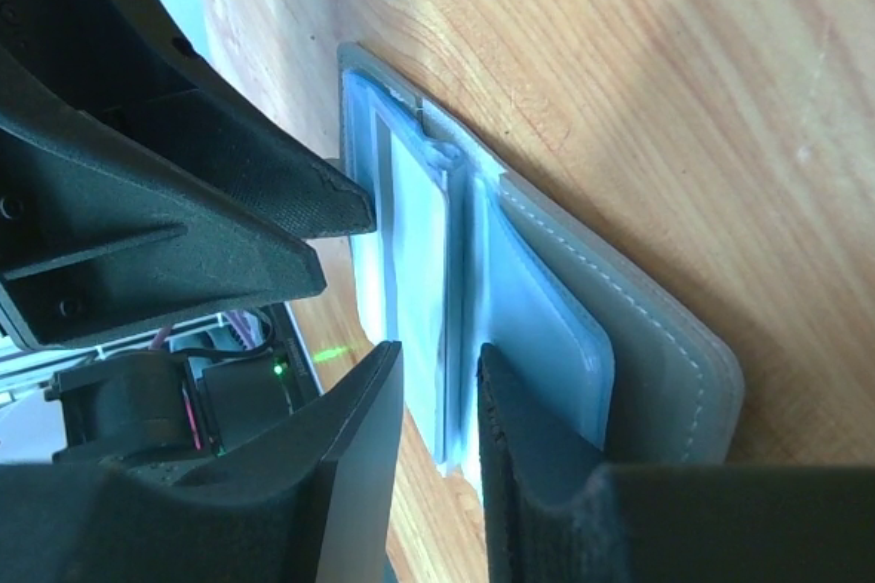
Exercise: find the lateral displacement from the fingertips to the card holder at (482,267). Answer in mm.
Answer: right 11 mm
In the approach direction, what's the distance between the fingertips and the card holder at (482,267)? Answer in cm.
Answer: 0.8 cm
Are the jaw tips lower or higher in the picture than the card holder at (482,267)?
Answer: lower
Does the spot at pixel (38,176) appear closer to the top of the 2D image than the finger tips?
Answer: yes
